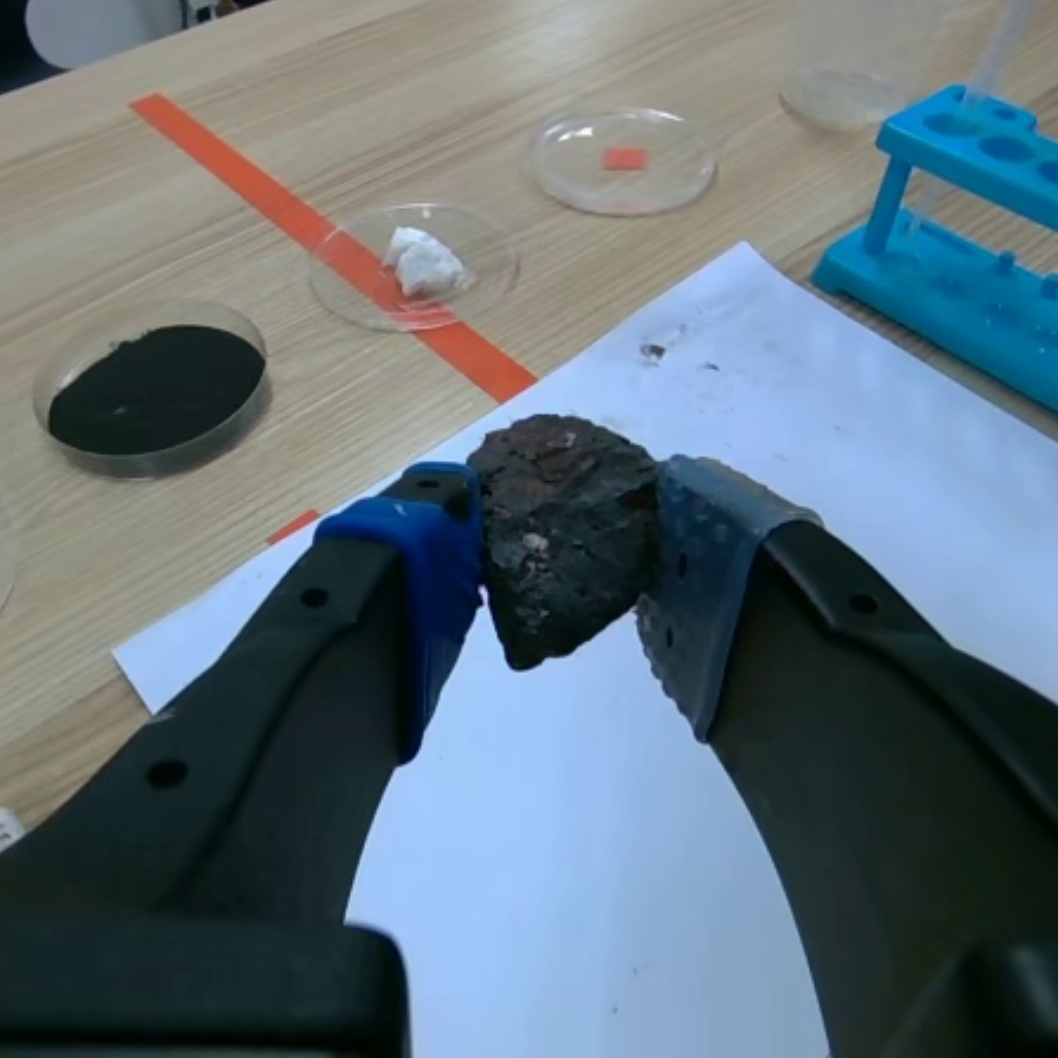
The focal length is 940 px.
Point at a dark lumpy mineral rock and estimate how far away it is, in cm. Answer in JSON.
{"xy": [571, 488], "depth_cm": 14.4}
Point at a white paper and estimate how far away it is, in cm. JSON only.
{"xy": [566, 869], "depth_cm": 24.2}
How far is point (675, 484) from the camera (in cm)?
13.8
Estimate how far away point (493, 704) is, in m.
0.27
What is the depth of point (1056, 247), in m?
0.41
